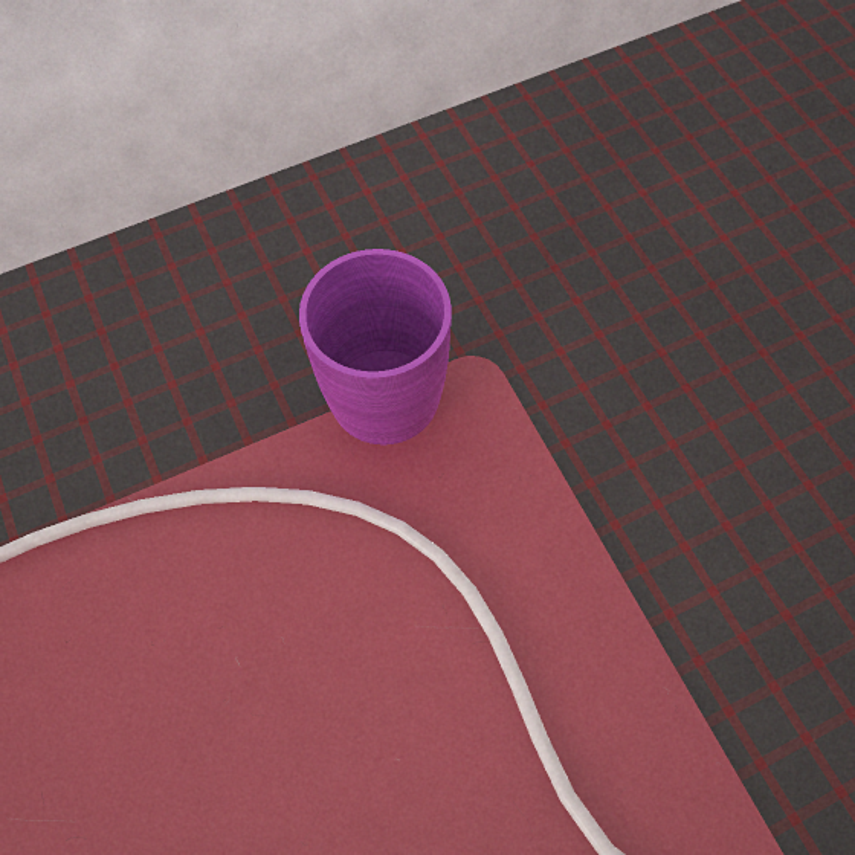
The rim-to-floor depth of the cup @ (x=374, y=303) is 7.3 cm.
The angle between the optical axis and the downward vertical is 25°.
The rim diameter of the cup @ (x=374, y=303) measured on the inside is 5.7 cm.
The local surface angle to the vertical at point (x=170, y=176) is 0°.
